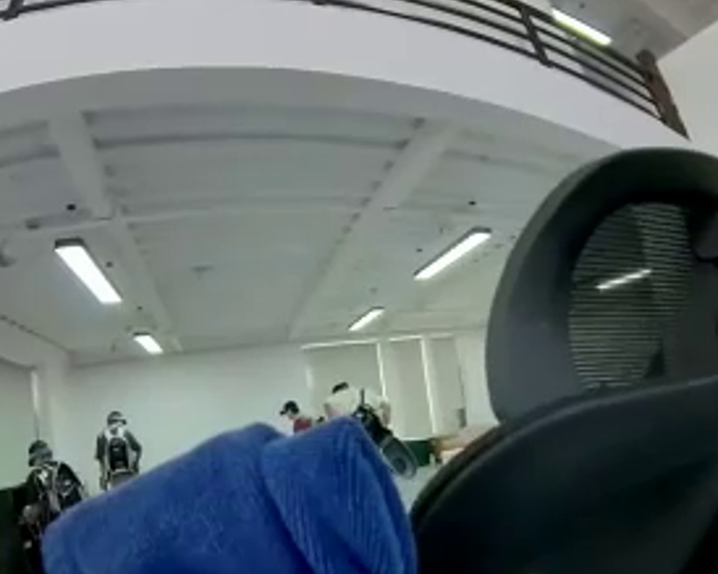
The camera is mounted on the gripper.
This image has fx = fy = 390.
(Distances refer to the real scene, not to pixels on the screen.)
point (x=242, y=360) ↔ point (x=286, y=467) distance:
5.84 m.
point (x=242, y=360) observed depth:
5.60 m.
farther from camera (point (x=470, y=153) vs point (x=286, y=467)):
Point (x=470, y=153).
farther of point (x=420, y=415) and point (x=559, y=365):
Point (x=420, y=415).
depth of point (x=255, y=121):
2.26 m.
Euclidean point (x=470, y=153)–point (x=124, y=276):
3.12 m.
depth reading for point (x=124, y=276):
3.53 m.
